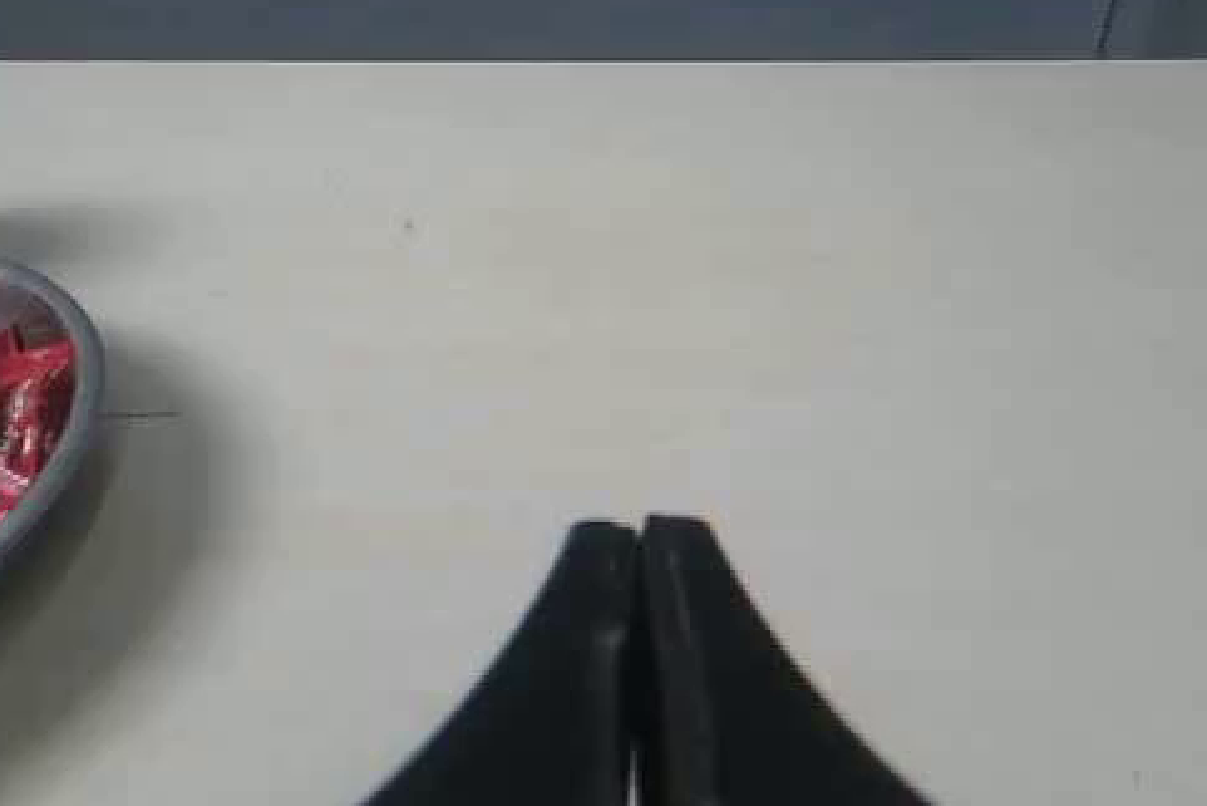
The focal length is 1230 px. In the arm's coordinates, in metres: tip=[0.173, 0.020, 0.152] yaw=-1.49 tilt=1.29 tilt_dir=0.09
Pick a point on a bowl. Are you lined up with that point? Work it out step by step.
Bowl: pixel (69, 438)
Spot straight below the gripper: below the picture
Gap right in the picture ≈ -0.165 m
Gap up in the picture ≈ 0.182 m
Picture right, in the arm's axes = (cos(yaw), sin(yaw)) = (cos(-1.49), sin(-1.49)) = (0.081, -0.997)
Picture up, in the arm's axes = (-sin(yaw), cos(yaw)) = (0.997, 0.081)
Move = gap right * picture right + gap up * picture up = -0.165 * (0.081, -0.997) + 0.182 * (0.997, 0.081) = (0.168, 0.179) m
Goal = tip + move = (0.173, 0.020) + (0.168, 0.179) = (0.341, 0.199) m
Distance to move = sqrt(0.168^2 + 0.179^2) = 0.245 m
Lined up (within 0.02 m)? 0.245 >= 0.02, so no
